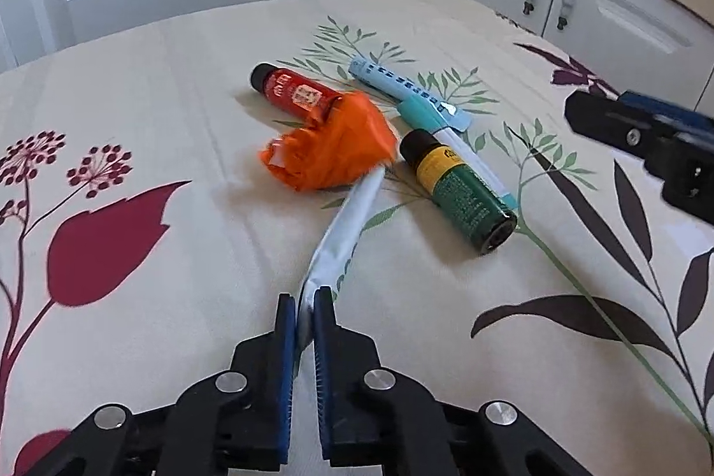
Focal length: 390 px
> To land on the floral cloth at (x=73, y=238), should the blue-white tube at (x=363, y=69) move up or down on screen? Format: JSON
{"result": "down"}
> which way does the blue-white tube need to move to get to the floral cloth at (x=73, y=238)? left or right? Format: JSON
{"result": "left"}
> Tell me whether the blue-white tube has to head closer to the camera or farther from the camera to reach the orange wrapper. Format: JSON
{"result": "closer"}
> The floral cloth at (x=73, y=238) is where the orange wrapper has to end up. Which way does it move, left or right? Format: JSON
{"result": "left"}
> Does the orange wrapper come in wider than 0.01 m? Format: JSON
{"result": true}
> Image-space vertical direction needed to move the floral cloth at (x=73, y=238) onto the orange wrapper: up or down? Format: JSON
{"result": "up"}
> The blue-white tube doesn't move, so does the floral cloth at (x=73, y=238) have to travel farther from the camera or closer to the camera to get to it? Format: JSON
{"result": "farther"}
